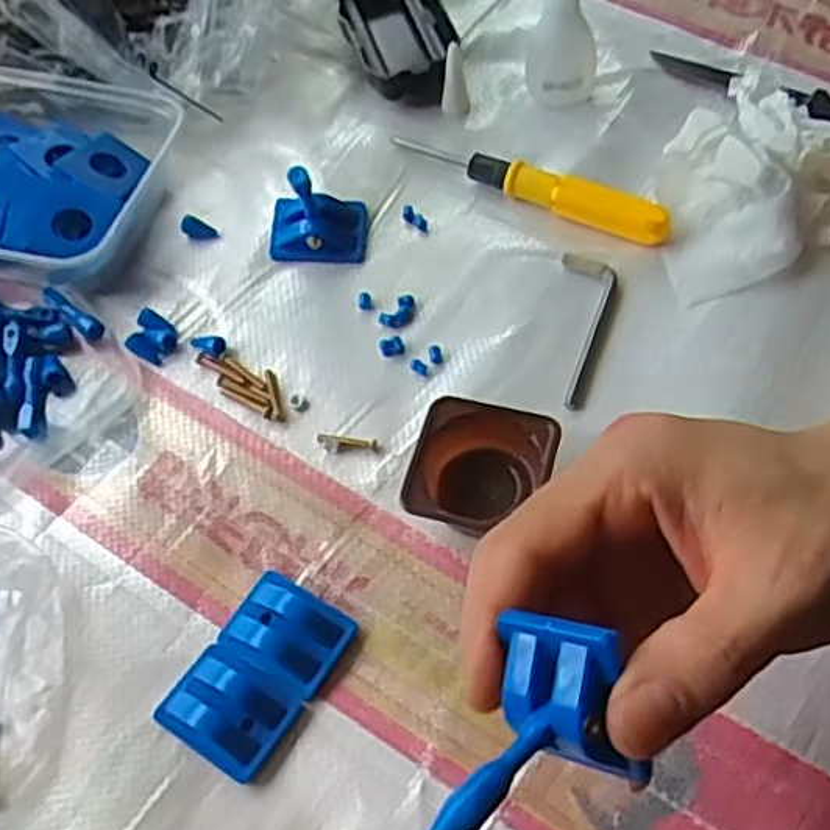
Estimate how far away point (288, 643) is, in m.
0.33
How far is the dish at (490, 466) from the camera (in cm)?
36.4
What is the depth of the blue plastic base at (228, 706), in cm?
32.7
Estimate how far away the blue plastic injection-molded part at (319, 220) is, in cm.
41.9
